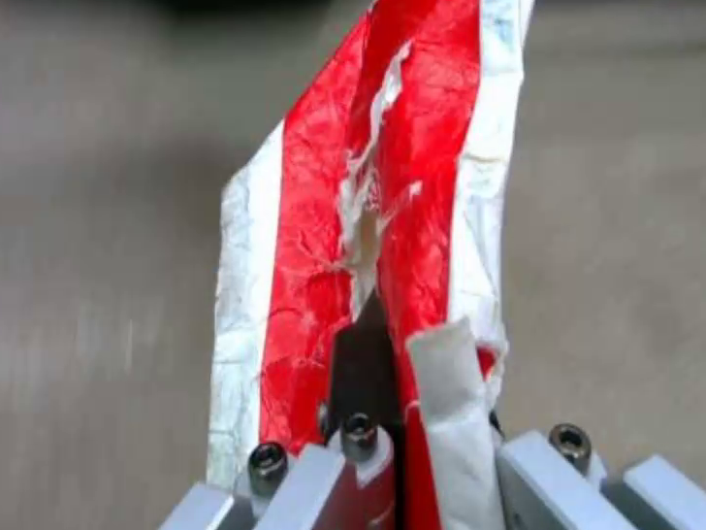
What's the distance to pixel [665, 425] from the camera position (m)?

0.336 m

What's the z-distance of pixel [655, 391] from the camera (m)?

0.353 m

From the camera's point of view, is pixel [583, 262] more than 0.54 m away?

nope

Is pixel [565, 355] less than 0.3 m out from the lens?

nope

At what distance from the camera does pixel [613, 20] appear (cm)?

74.6 cm

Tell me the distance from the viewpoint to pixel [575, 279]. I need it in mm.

414 mm

